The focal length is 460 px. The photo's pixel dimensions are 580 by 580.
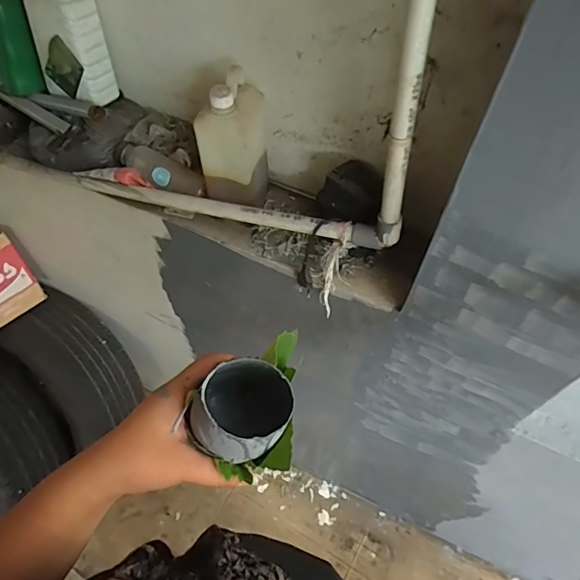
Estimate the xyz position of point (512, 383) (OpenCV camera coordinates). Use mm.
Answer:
(306, 129, 633)

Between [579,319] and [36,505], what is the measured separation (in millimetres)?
531

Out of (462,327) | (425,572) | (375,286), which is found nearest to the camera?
(462,327)

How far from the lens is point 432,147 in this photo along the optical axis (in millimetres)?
586

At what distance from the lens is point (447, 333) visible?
615 mm

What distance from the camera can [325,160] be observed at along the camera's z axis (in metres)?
0.67

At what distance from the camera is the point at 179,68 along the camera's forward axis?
2.286ft

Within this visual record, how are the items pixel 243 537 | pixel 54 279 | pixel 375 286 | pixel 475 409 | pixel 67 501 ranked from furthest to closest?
1. pixel 54 279
2. pixel 475 409
3. pixel 375 286
4. pixel 243 537
5. pixel 67 501

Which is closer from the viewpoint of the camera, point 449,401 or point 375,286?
point 375,286

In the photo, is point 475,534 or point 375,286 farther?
point 475,534

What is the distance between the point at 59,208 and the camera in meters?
0.92

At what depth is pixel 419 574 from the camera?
49.88 inches

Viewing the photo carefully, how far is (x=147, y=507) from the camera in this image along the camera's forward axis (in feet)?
4.36

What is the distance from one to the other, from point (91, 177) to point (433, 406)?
0.66 m

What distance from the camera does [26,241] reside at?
1043mm

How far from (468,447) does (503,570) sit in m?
0.69

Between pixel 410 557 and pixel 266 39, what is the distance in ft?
4.35

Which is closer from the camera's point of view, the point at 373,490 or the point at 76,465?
the point at 76,465

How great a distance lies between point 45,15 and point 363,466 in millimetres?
1305

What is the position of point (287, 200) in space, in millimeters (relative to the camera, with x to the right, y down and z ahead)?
(-4, -144, 742)

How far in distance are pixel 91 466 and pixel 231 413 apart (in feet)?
0.45

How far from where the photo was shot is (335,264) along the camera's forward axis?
0.63m

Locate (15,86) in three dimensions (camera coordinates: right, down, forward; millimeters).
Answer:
(-441, -326, 738)
